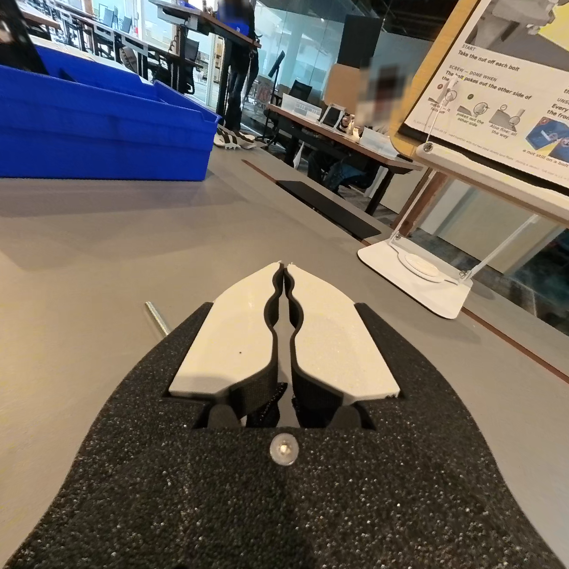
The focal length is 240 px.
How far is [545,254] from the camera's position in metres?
3.226

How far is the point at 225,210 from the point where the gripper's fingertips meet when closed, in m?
0.263

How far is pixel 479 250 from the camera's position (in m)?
3.127

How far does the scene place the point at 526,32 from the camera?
0.287 meters

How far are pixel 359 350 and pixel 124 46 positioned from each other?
584.3 centimetres

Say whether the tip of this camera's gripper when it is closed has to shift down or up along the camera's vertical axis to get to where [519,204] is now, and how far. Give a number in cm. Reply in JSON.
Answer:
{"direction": "up", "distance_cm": 9.5}

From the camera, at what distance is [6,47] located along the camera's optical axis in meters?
0.267

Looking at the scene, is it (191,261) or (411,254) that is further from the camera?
(411,254)

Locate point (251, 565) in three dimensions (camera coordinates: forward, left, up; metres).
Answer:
(0.036, 0.005, -0.042)

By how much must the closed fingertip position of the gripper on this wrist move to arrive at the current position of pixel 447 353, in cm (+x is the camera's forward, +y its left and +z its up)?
(12.8, -18.4, -8.8)

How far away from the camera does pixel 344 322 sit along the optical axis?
0.281 feet

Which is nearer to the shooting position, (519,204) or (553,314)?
(519,204)

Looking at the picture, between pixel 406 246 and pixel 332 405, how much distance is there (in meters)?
0.492

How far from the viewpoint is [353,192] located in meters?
3.793

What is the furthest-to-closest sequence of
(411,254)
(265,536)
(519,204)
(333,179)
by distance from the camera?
(333,179) > (411,254) > (519,204) > (265,536)

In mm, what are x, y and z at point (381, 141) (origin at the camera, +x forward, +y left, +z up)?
(1679, -683, 1003)

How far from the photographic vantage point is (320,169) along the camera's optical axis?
2.336 meters

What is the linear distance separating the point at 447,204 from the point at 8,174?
389.1cm

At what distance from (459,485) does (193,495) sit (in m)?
0.048

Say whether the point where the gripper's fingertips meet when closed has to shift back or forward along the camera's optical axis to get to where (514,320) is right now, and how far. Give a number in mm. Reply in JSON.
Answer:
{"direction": "forward", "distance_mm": 251}

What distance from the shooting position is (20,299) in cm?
16.5

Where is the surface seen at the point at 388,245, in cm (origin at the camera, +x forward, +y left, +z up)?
(46.1, -20.0, 7.5)

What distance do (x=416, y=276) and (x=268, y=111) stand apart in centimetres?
414.9

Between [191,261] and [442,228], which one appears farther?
[442,228]

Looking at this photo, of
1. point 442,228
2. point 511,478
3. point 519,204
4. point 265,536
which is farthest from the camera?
point 442,228

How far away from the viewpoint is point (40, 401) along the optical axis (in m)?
0.128

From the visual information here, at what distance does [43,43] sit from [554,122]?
175.7 centimetres
